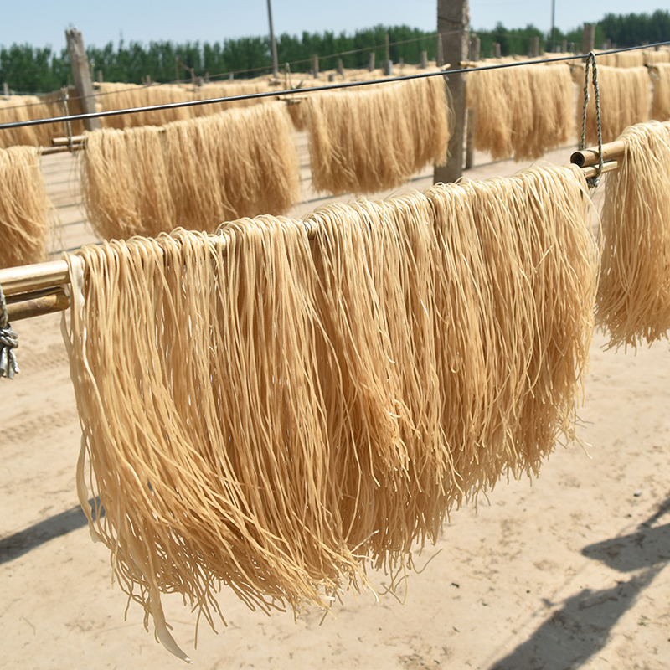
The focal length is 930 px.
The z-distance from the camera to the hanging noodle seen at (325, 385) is 1.52 m.
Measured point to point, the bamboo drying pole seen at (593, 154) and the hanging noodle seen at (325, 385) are 0.69 m apart.
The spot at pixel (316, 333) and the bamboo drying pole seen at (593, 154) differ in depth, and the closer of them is the spot at pixel (316, 333).
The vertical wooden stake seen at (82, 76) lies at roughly 4.40 m from the camera.
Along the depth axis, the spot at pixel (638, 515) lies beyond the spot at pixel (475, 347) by 0.90 m.
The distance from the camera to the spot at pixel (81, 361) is 1.32 m.
